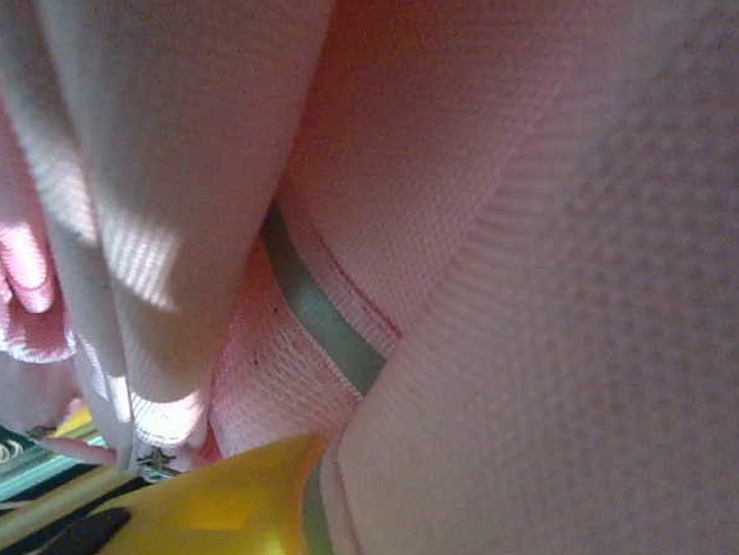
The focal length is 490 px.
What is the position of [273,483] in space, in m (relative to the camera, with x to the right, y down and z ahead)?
(-0.014, 0.030, 0.071)

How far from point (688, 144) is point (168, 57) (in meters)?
0.064

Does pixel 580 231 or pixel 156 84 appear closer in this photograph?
pixel 580 231

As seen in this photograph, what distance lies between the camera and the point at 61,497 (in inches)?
29.64

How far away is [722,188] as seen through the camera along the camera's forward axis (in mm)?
41

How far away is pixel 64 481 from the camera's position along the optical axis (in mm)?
766

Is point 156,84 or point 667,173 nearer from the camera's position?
point 667,173

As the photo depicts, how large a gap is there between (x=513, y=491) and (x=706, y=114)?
0.140 feet

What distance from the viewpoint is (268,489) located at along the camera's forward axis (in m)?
0.070

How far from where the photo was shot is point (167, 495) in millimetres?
67

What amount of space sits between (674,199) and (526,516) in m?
0.037

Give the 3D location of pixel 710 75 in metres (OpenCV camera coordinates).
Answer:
(0.029, -0.017, 0.041)

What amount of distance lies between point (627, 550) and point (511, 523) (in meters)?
0.012

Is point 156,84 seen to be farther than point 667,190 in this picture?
Yes

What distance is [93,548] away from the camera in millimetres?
56

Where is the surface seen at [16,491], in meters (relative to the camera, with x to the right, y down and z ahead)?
(-0.538, 0.326, 0.739)

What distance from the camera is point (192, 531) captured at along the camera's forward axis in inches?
2.41

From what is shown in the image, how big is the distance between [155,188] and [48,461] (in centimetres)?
87.6

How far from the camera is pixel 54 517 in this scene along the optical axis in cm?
73.8

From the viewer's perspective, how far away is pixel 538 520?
0.173ft
